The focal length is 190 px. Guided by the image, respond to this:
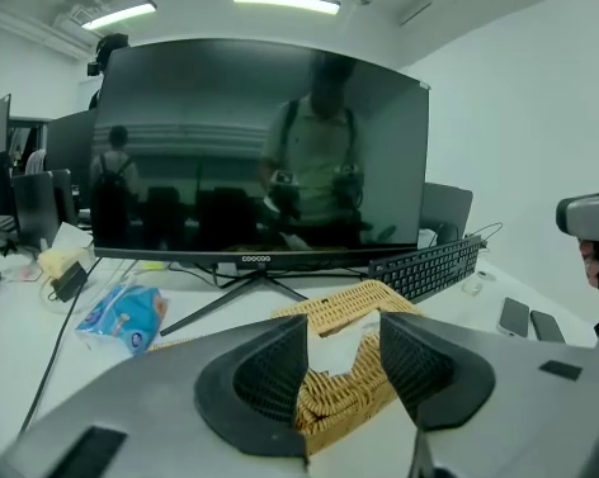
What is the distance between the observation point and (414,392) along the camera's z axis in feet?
0.22

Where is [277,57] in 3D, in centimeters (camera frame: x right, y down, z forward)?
(-4.9, -27.8, 22.7)

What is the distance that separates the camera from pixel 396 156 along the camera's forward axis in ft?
0.95

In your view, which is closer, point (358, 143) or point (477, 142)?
point (358, 143)

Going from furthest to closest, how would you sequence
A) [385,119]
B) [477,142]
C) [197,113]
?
1. [477,142]
2. [385,119]
3. [197,113]

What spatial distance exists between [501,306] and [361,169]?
48.2 cm

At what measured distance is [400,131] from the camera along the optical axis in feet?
0.91

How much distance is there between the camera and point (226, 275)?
42.5 centimetres

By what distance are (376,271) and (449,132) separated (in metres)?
1.85

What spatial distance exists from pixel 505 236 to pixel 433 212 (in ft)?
3.57

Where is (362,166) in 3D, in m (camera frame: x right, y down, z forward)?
(0.102, -0.120, 0.290)

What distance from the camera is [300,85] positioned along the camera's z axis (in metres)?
0.24

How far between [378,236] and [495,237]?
4.407 ft

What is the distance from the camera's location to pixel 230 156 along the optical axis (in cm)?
26.6

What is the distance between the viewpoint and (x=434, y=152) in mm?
1454

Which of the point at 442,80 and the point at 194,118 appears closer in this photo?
the point at 194,118

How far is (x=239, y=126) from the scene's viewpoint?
0.26 metres

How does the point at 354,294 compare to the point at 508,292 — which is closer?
the point at 354,294

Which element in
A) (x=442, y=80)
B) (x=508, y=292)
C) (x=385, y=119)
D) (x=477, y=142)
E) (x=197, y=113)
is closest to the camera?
(x=197, y=113)

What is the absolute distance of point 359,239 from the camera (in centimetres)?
32.6

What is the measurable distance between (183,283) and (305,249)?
0.30 m

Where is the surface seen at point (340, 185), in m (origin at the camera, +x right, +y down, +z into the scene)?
(0.065, -0.086, 0.296)

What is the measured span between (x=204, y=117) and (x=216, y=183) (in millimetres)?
100
